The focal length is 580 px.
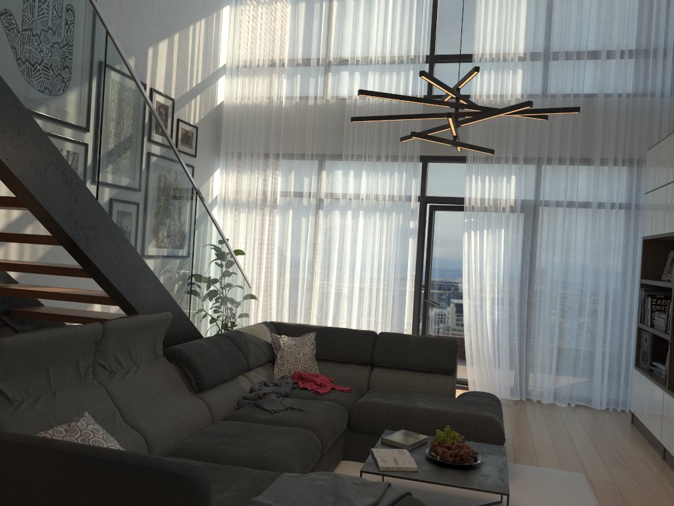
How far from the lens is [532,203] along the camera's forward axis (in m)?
5.86

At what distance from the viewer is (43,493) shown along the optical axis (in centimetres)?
203

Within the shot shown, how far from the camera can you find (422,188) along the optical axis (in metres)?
6.37

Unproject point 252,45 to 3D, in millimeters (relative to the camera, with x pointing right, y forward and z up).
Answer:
(-970, 6695, 2382)

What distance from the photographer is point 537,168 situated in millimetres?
5949

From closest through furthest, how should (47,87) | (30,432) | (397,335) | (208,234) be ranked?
(30,432)
(47,87)
(208,234)
(397,335)

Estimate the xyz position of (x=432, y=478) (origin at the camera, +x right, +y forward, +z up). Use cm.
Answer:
(45, 279, -108)

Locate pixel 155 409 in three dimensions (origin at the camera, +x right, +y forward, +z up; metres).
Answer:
(-0.95, 3.05, -0.82)

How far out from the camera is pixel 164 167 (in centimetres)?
366

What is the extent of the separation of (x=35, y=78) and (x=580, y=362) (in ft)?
17.1

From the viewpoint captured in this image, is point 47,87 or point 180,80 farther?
point 180,80

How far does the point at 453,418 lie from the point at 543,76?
3.85 metres

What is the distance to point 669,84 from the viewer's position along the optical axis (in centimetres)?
554

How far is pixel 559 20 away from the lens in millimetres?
5862

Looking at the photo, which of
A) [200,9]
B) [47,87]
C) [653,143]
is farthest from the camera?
[200,9]

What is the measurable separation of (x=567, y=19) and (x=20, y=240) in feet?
17.3

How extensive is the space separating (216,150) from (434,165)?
98.9 inches

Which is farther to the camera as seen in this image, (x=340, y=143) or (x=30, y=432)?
(x=340, y=143)

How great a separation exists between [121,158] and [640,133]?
193 inches

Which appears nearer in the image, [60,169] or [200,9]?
[60,169]

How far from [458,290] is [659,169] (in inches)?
93.7

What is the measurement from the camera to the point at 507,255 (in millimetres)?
5867

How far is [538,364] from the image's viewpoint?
5913mm
